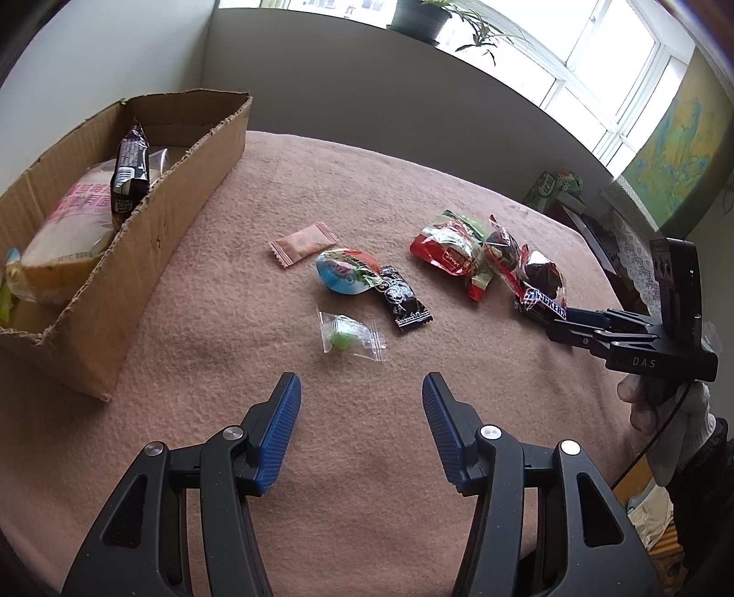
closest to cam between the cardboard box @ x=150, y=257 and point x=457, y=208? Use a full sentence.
Between the cardboard box @ x=150, y=257 and point x=457, y=208, the one that comes first in depth is the cardboard box @ x=150, y=257.

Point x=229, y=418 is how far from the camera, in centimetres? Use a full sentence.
From the viewpoint of this photo, point x=229, y=418 is 11.2 cm away.

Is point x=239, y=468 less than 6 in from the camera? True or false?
true

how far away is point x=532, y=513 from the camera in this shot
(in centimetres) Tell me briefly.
In camera coordinates, point x=532, y=513 has a depth of 11.9 cm.

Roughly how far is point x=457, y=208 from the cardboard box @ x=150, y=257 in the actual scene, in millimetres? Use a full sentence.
The distance separating point x=457, y=208 and the cardboard box @ x=150, y=257 is roughly 297 mm.

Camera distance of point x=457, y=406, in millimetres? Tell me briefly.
Measured from the camera, point x=457, y=406 is 88 mm away.

